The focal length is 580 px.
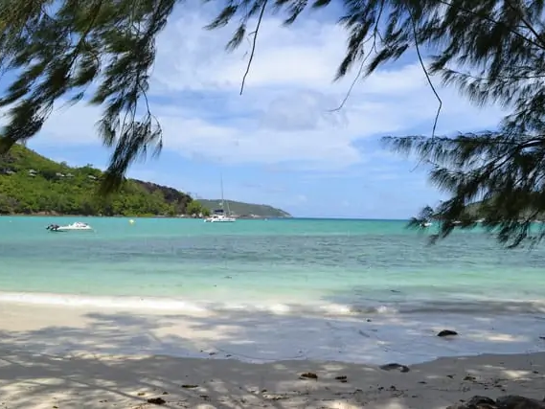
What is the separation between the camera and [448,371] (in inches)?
207

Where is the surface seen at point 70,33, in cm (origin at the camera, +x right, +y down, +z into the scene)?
(-81, -69, 233)

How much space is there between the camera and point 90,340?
6894 millimetres

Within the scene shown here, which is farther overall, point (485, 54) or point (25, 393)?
point (25, 393)

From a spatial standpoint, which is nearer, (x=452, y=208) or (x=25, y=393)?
(x=452, y=208)

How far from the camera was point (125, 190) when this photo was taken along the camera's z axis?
8.26ft

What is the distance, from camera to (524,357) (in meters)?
5.92

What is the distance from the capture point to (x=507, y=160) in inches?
133

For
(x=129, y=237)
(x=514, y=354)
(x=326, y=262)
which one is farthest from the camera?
(x=129, y=237)

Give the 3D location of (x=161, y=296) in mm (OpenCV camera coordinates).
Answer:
(-2252, 1866, 11772)

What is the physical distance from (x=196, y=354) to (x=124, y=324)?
8.22 ft

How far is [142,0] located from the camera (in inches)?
93.9

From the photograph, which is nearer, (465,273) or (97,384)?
(97,384)

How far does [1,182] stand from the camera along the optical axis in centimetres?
317

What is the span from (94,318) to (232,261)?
1155 cm

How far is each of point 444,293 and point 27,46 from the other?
11765 millimetres

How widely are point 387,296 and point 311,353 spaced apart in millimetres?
6337

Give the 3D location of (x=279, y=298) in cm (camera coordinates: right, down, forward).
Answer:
(13, 188, 1154)

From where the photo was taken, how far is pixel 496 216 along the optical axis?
11.5 feet

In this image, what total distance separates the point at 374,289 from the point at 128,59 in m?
11.6

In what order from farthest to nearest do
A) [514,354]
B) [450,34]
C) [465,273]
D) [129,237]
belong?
[129,237], [465,273], [514,354], [450,34]

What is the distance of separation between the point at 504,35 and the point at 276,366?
3.61 metres

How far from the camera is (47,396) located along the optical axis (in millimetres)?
4336
